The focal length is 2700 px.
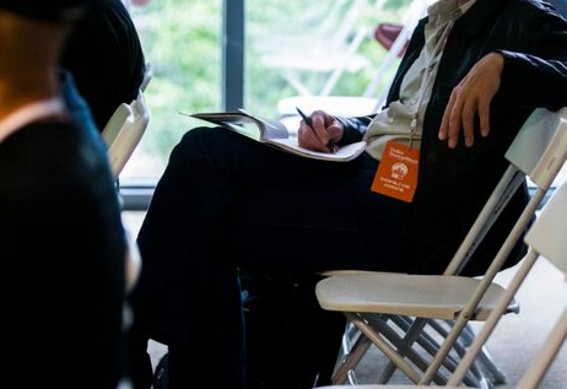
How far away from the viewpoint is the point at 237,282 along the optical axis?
6369mm

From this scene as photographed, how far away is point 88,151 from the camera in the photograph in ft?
8.92

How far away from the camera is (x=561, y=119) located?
18.8ft

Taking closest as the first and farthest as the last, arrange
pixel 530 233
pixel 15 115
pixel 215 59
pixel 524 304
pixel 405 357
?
pixel 15 115 < pixel 530 233 < pixel 405 357 < pixel 524 304 < pixel 215 59

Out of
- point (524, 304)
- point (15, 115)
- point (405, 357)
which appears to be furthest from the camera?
point (524, 304)

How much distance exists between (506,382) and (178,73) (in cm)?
480

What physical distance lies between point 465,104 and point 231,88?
606cm

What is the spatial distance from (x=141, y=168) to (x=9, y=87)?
9926 mm

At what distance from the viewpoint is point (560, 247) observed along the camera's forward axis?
4673 mm

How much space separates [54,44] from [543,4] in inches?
159

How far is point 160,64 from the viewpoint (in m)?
12.3

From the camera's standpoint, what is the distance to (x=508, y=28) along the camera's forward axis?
656 centimetres

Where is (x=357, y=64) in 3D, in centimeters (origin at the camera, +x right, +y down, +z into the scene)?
(34, -60, 1234)

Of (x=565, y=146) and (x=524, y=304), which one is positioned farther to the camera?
(x=524, y=304)

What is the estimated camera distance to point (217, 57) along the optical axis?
12245mm

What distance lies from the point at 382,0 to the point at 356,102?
2033 millimetres

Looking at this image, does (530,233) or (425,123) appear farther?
(425,123)

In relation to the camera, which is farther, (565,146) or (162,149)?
(162,149)

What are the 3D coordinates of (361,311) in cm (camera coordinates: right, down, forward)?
(16, 24, 561)

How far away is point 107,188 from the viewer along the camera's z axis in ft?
8.90

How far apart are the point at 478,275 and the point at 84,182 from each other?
4.17 metres

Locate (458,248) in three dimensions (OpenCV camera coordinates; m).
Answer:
(0.41, 0.13, 6.40)

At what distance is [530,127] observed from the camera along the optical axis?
602cm
